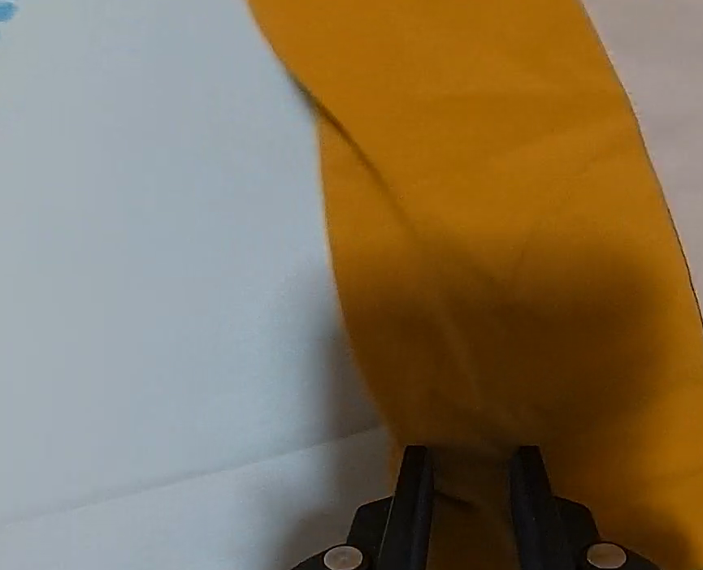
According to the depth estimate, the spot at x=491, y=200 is 12.6 centimetres from the camera.
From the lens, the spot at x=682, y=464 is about 10.9 centimetres away.
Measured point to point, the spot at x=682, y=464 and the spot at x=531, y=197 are 8.5 centimetres apart.
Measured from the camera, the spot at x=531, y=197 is 12.5 centimetres away.
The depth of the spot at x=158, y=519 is 15.0 centimetres.
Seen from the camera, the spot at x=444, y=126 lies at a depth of 13.2 centimetres.
